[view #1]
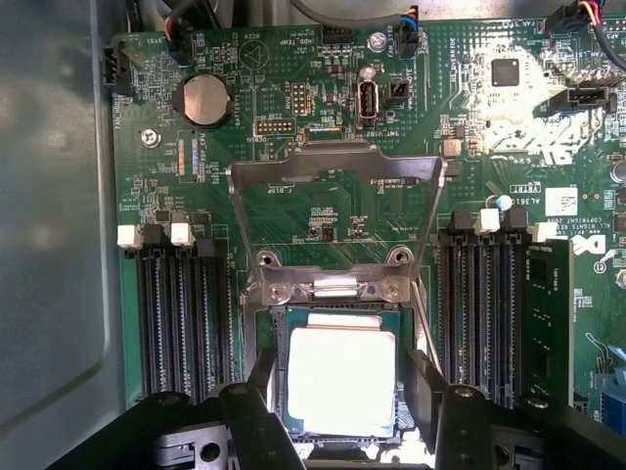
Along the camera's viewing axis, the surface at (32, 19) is 12.1cm out.
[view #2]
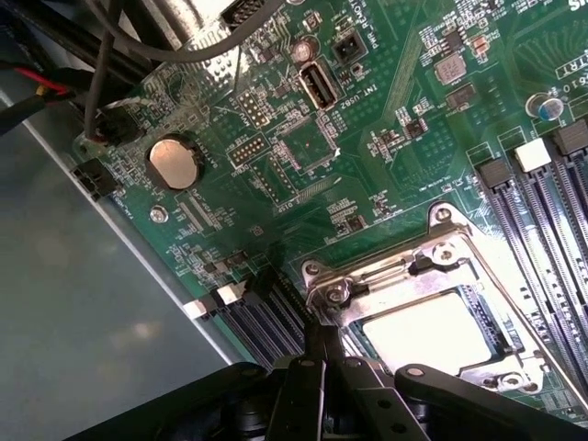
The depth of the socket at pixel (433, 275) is 13.6cm.
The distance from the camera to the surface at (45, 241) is 13.2cm.
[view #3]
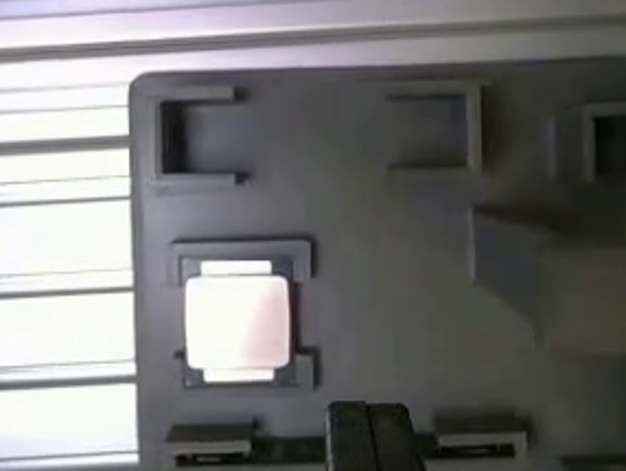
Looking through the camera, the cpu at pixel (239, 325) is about 34.3cm away.
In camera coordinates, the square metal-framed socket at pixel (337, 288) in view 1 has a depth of 15.7cm.
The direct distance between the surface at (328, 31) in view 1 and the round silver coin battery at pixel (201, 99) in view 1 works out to 5.9cm.
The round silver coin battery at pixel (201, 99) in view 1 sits 15.6cm from the camera.
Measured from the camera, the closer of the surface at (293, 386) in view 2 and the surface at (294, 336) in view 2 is the surface at (293, 386) in view 2.
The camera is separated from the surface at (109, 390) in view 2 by 13.3cm.
